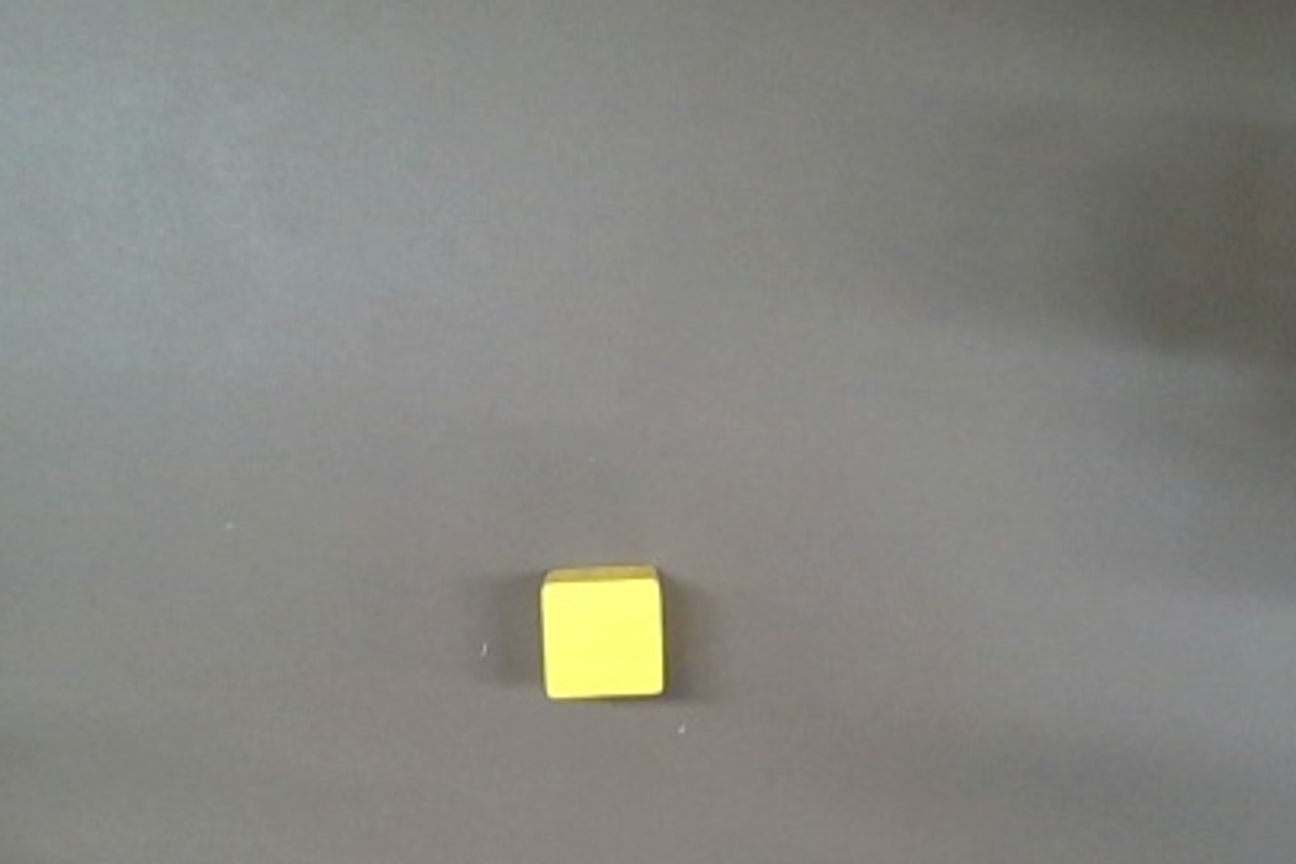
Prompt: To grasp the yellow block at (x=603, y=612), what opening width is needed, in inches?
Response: ~2.0 inches

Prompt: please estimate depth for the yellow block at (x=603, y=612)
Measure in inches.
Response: ~20.5 inches

